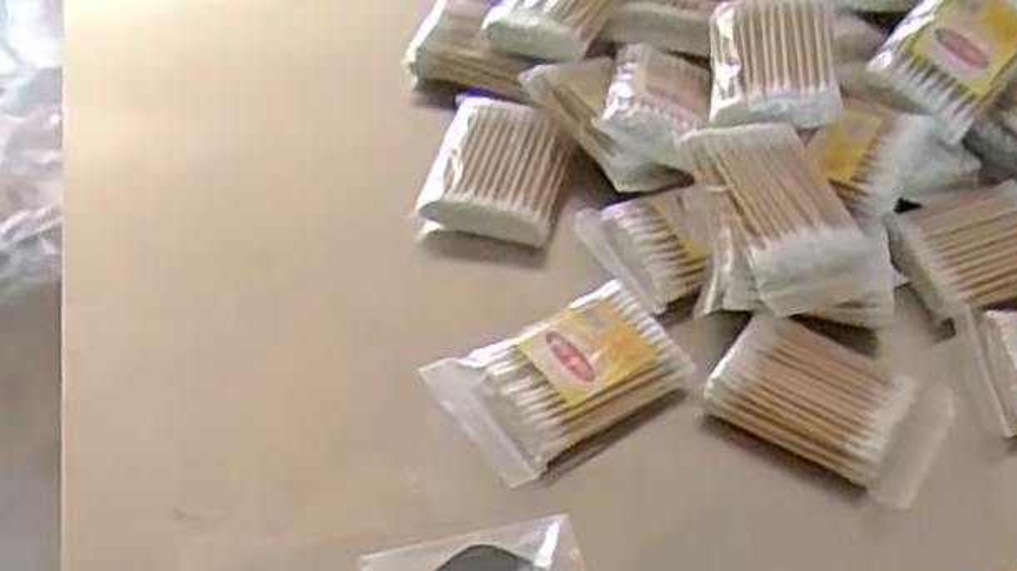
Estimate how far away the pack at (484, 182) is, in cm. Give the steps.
Edges: (510, 101), (477, 236)
Actual size ≈ 6.5 cm
Size in pixels = √((510 - 477)² + (236 - 101)²) = 139 px
Focal length ≈ 1120 px
Distance = focal length · actual size / size in pixels = 1120 · 6.5 / 139 = 52.4 cm
